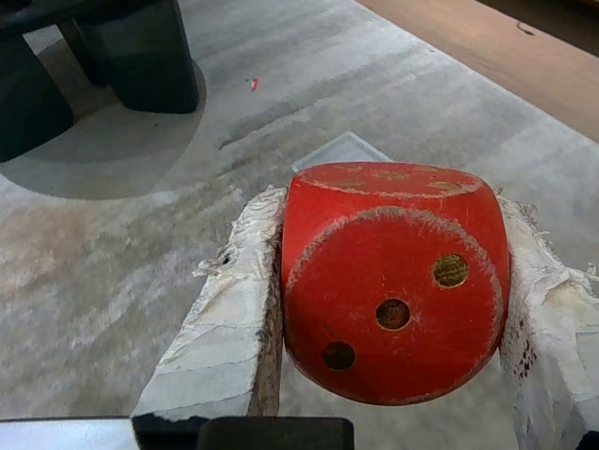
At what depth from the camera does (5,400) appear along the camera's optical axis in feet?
2.683

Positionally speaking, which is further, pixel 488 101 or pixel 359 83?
pixel 359 83

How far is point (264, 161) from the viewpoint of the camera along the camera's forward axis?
1.107 metres

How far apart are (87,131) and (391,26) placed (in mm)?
991

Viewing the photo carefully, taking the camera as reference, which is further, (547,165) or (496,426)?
(547,165)

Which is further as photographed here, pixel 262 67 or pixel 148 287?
pixel 262 67

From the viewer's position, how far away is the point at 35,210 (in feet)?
3.698

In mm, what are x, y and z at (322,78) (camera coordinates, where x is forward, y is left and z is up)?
(1307, -69, 426)

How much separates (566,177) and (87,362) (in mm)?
1035

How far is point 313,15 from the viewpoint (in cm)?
157.9

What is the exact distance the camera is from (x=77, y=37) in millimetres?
1329

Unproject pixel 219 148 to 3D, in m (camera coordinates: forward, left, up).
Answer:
(1.167, 0.202, 0.193)

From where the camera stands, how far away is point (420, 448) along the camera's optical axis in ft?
2.110

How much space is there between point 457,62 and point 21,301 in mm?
1238

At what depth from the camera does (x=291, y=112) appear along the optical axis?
1.222 meters

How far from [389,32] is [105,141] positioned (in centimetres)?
92.3

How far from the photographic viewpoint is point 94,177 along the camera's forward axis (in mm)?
1175
